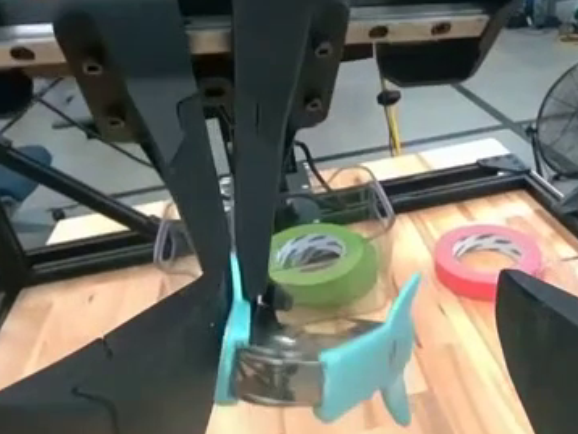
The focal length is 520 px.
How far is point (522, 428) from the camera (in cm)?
43.4
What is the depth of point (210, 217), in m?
0.118
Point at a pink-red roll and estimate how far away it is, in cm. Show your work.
Location: (488, 260)
Opposite edges: (433, 252), (541, 272)
Apparent size = √((541 - 433)² + (272 - 252)²) = 110 px
Actual size ≈ 12.0 cm
Distance from the camera = focal length × actual size / apparent size = 520 × 12.0 / 110 = 56.7 cm
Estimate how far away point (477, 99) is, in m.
3.576
